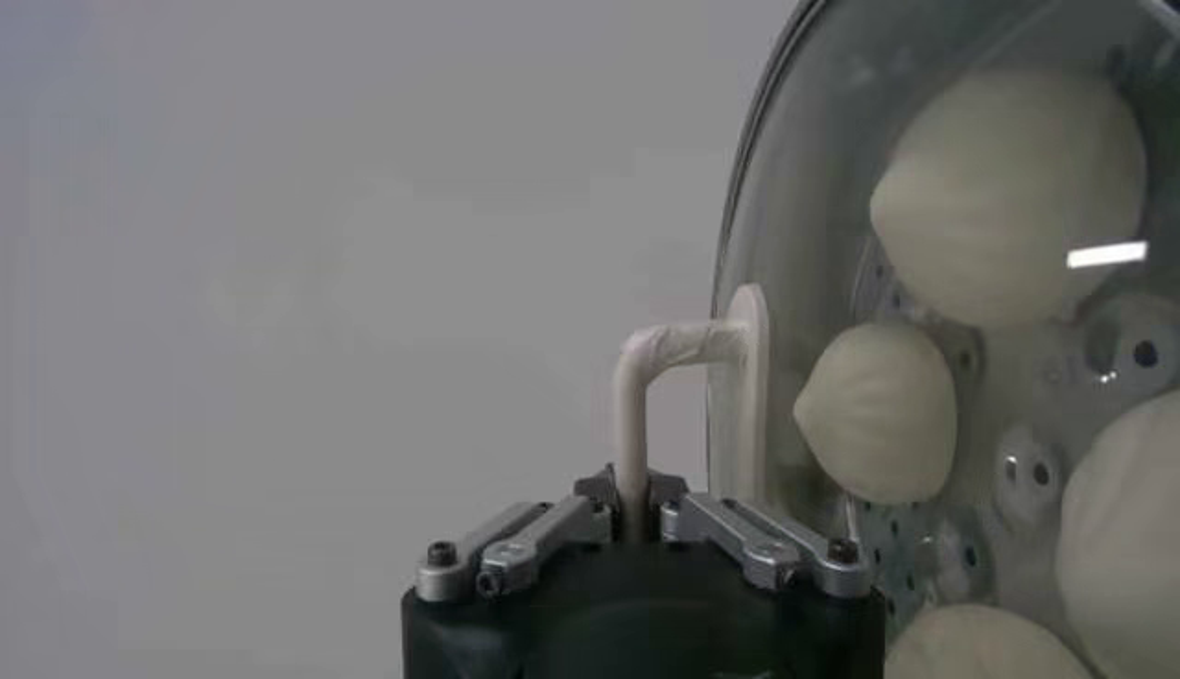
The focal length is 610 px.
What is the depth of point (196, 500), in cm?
47.6
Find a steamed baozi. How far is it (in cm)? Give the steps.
Position in the image: (878, 414)
Opposite edges: (875, 323), (875, 502)
Span in the image = 502 − 323 = 179 px
Real span ≈ 7.1 cm
Depth = focal length × real span ÷ span in the image = 610 × 7.1 ÷ 179 = 24.2 cm
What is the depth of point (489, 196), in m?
0.505
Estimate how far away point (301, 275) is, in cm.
48.8
